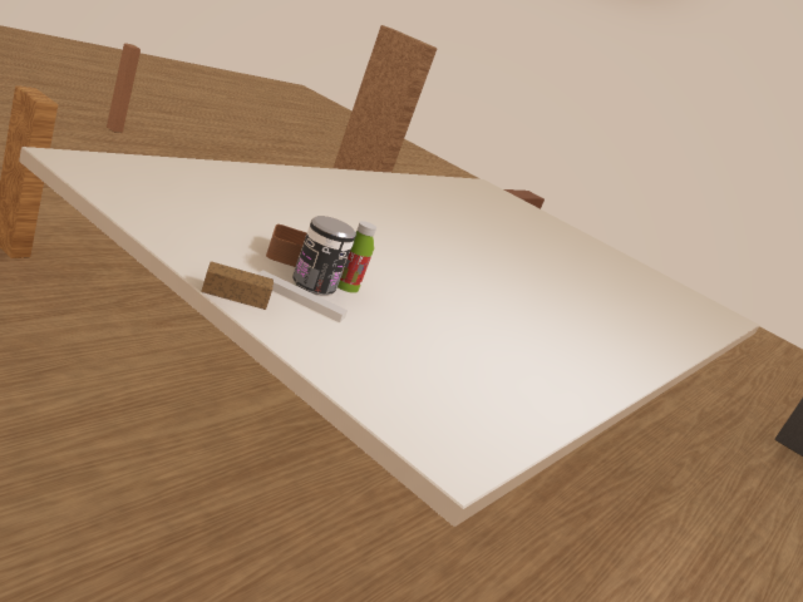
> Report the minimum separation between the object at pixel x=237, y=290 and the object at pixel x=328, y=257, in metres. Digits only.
0.09
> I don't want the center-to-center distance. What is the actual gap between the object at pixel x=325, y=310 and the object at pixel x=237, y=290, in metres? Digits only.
0.03
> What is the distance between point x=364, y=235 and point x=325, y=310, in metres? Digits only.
0.16
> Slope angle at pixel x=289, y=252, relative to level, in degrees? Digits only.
90
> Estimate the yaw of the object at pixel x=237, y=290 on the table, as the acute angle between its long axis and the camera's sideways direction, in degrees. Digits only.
6
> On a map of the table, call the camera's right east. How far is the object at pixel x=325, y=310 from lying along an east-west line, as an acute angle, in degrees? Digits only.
17
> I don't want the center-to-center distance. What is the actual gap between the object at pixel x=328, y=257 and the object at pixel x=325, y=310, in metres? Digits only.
0.03
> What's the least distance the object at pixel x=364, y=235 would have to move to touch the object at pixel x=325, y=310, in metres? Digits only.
0.10
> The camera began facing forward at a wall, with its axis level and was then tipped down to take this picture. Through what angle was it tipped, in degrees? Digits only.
21
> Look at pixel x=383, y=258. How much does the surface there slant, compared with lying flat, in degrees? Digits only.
0
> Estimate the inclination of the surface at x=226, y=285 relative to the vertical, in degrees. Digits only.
0
